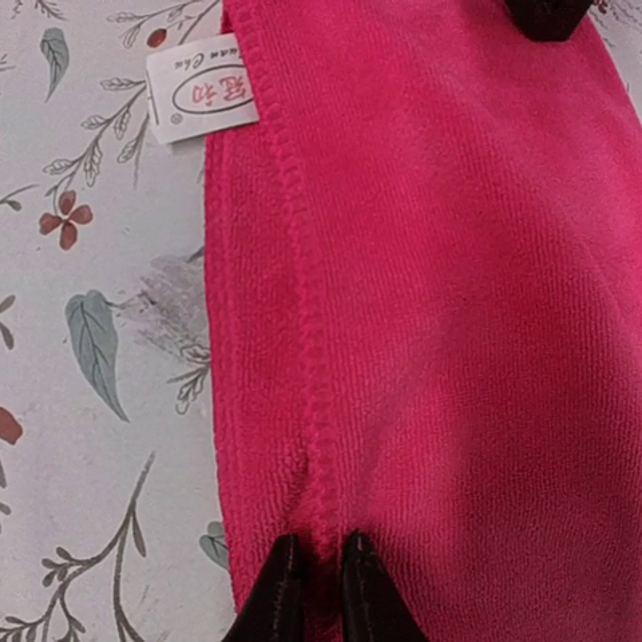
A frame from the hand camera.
On the screen, which way vertically is the white tag from the pink towel @ [456, 360]? Up or down?
A) up
B) down
Answer: A)
To reach the pink towel @ [456, 360], which way would the white tag need to slide across the image, right or left?
A) right
B) left
Answer: A)
